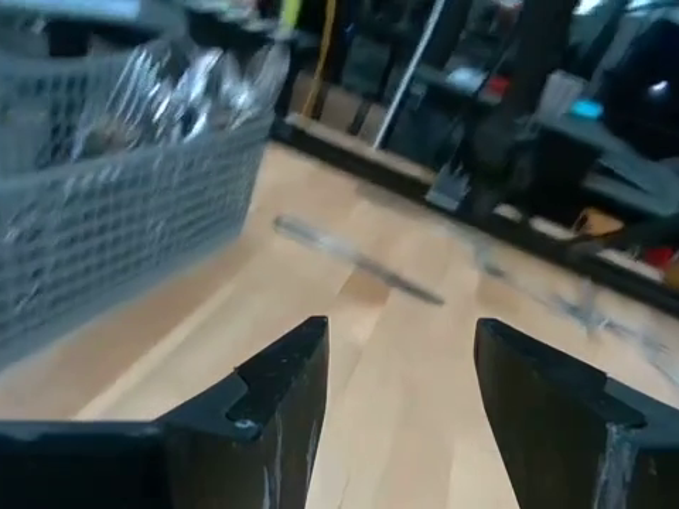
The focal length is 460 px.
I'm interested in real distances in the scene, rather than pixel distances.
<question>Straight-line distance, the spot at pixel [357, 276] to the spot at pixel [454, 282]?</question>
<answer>0.130m</answer>
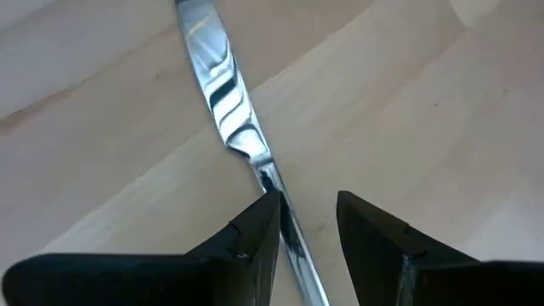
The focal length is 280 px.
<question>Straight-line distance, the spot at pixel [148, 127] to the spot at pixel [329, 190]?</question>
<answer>0.091m</answer>
